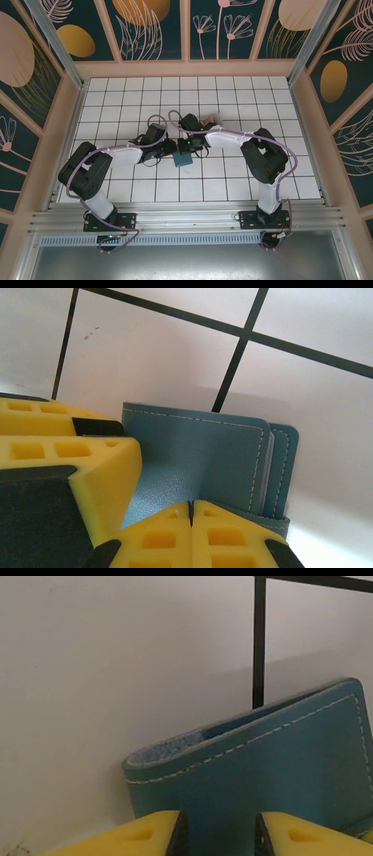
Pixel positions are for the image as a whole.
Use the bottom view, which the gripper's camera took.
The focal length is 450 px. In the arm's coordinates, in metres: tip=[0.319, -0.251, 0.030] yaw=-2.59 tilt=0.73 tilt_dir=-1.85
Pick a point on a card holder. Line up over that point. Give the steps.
Card holder: pixel (274, 757)
Spot straight below the gripper: (206, 824)
Offset right in the picture: about 0.020 m
Offset up in the picture: about 0.013 m
Picture right, in the arm's axes = (cos(yaw), sin(yaw)) = (cos(-2.59), sin(-2.59)) = (-0.852, -0.524)
Picture up, in the arm's axes = (-sin(yaw), cos(yaw)) = (0.524, -0.852)
Move = offset right * picture right + offset up * picture up = 0.020 * (-0.852, -0.524) + 0.013 * (0.524, -0.852) = (-0.010, -0.022) m
New position = tip + move = (0.319, -0.251) + (-0.010, -0.022) = (0.309, -0.273) m
Distance to move = sqrt((-0.010)^2 + (-0.022)^2) = 0.024 m
Lined up before the move (within 0.02 m)? 0.024 >= 0.02, so no
